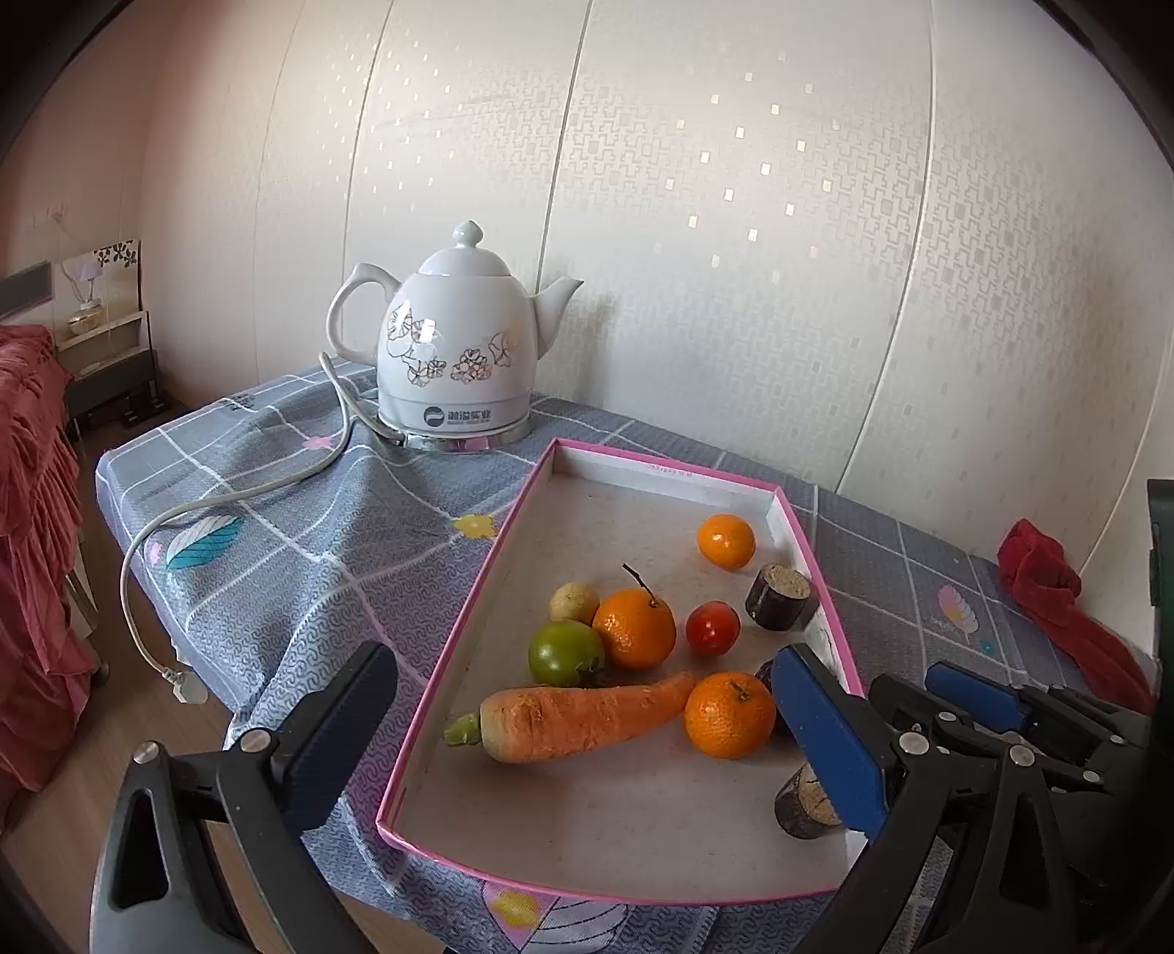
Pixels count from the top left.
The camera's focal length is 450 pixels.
* **spatial distance the carrot @ (536,723) to the red tomato @ (711,627):** 0.104 meters
* **the red tomato @ (711,627) width:** 0.028 meters
* **closer to viewer the green tomato @ (564,650) vs the red tomato @ (711,627):** the green tomato
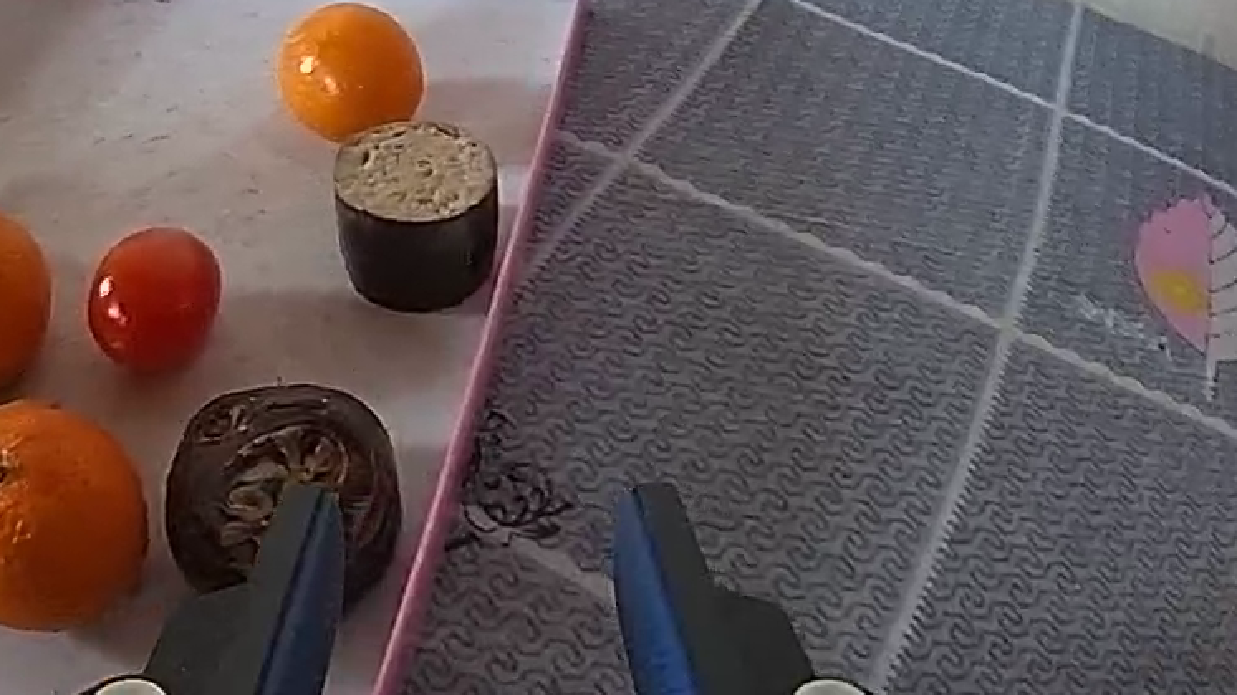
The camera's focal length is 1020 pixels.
* **spatial distance the red tomato @ (153,298) to the pink-rimmed tray @ (80,81):** 0.121 meters
* **closer to viewer the pink-rimmed tray vs the red tomato:** the red tomato
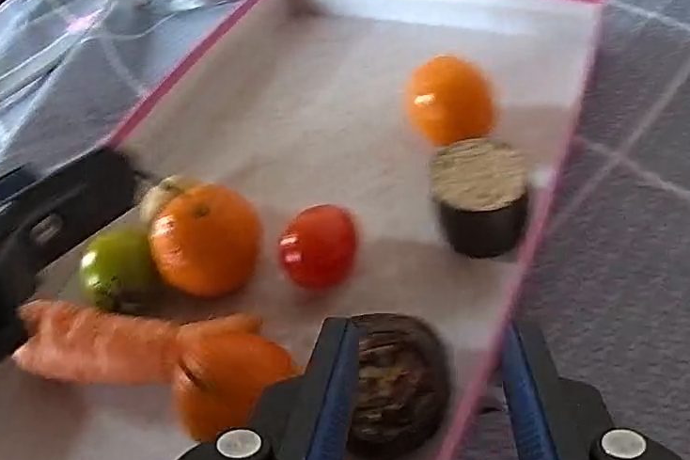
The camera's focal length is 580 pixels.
* **spatial distance the red tomato @ (319,243) to the carrot @ (73,340):** 0.096 meters
* **closer to viewer the pink-rimmed tray vs the green tomato @ (120,277):** the green tomato
